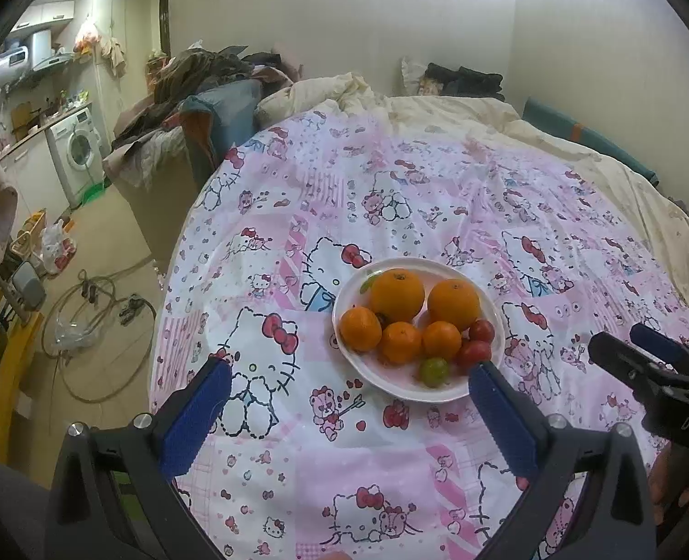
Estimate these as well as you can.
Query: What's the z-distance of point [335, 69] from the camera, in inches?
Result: around 47.6 inches
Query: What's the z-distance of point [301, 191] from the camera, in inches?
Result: around 18.5 inches
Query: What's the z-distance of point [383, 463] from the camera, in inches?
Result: around 8.1 inches
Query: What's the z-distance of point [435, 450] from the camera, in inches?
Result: around 8.5 inches
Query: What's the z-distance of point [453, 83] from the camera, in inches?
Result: around 45.4 inches
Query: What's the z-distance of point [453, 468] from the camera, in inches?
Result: around 7.8 inches
